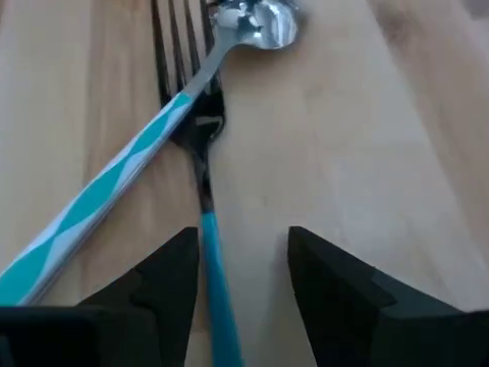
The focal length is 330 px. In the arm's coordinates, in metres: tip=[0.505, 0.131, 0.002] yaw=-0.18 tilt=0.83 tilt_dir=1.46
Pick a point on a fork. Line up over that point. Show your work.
Fork: at (208, 204)
Spot straight below the gripper: (245, 241)
Gap right in the picture: about -0.012 m
Gap up in the picture: about 0.011 m
Picture right, in the arm's axes = (cos(yaw), sin(yaw)) = (cos(-0.18), sin(-0.18)) = (0.984, -0.179)
Picture up, in the arm's axes = (-sin(yaw), cos(yaw)) = (0.179, 0.984)
Move = gap right * picture right + gap up * picture up = -0.012 * (0.984, -0.179) + 0.011 * (0.179, 0.984) = (-0.010, 0.013) m
Target = tip + move = (0.505, 0.131) + (-0.010, 0.013) = (0.495, 0.144) m
Length of the move = sqrt((-0.010)^2 + 0.013^2) = 0.016 m
Lined up already (within 0.02 m)? 0.016 < 0.02, so yes
